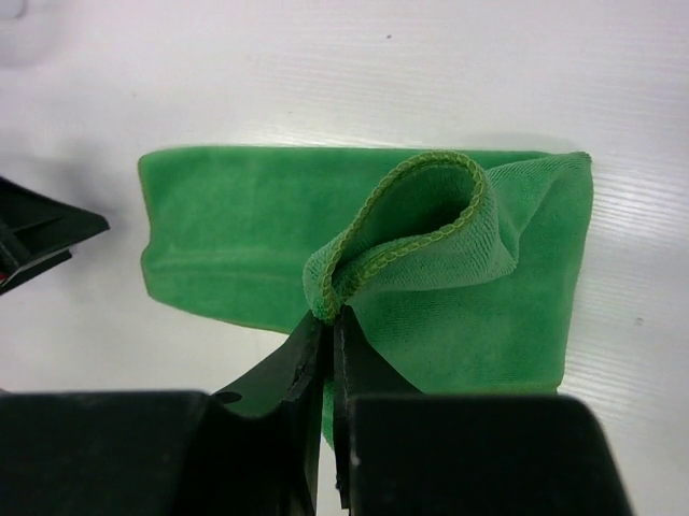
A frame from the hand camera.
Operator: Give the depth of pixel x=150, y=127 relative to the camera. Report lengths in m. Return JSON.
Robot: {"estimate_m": 0.375}
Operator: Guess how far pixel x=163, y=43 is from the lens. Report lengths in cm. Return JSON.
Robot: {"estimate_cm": 36.2}
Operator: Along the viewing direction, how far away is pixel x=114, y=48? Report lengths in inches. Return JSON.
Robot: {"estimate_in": 15.0}
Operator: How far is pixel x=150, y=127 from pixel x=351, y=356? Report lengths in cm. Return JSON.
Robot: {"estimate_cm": 35.8}
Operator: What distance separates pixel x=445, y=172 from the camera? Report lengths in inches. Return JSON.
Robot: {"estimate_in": 5.9}
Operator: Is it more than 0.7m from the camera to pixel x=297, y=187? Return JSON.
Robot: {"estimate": false}
